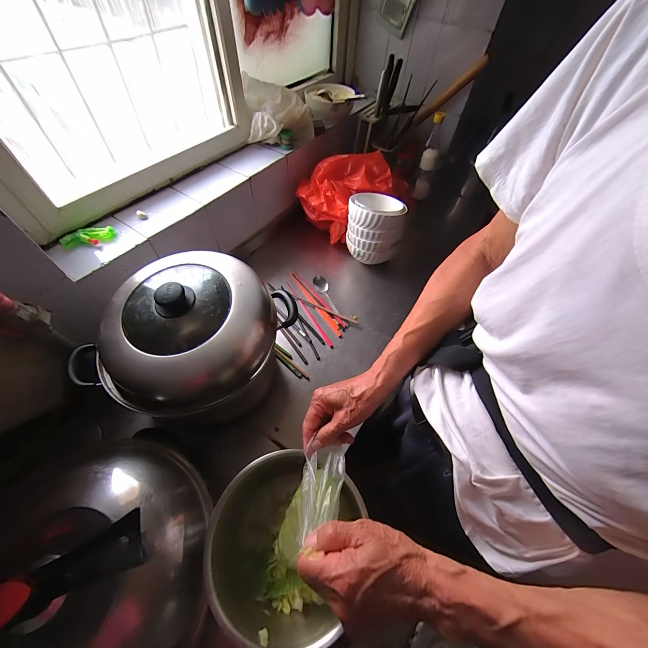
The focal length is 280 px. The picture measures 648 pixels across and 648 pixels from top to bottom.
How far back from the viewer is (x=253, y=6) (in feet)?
1.712

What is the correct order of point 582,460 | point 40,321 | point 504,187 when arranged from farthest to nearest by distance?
1. point 40,321
2. point 504,187
3. point 582,460

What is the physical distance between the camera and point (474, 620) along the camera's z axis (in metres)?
0.244

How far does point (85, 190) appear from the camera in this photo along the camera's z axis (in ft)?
3.821

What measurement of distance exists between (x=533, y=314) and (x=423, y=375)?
0.190 m

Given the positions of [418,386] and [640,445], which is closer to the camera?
[640,445]

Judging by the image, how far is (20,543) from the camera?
0.339 metres

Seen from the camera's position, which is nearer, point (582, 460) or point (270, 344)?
point (582, 460)

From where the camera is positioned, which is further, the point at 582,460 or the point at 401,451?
the point at 401,451

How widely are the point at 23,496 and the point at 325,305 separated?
24.86 inches

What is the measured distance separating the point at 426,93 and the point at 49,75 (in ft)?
3.720

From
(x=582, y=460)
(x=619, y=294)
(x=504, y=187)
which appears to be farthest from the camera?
(x=504, y=187)

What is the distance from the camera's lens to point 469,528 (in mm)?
346

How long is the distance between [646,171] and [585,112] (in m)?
0.096

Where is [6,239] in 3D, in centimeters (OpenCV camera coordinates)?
(-46.6, -12.4, 40.7)

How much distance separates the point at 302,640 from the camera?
0.330m

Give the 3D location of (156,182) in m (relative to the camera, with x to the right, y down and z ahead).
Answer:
(-0.388, -0.329, 0.644)

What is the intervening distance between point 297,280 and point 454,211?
0.756 meters

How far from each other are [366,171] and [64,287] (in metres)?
0.783

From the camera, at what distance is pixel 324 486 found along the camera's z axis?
33.7cm

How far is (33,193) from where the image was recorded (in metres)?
0.493

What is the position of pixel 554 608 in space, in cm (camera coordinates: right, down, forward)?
(19.9, 24.5, 24.0)

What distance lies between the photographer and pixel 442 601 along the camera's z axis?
0.828 feet
